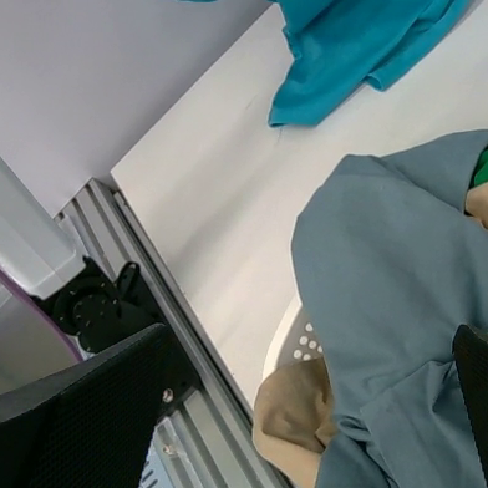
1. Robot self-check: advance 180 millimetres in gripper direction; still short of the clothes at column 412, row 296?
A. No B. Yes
A. No
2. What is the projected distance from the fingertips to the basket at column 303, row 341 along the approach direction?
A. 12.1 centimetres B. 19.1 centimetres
A. 12.1 centimetres
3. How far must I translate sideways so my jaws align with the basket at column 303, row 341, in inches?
Left by 0.4 inches
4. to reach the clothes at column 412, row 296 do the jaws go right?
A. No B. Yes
B. Yes
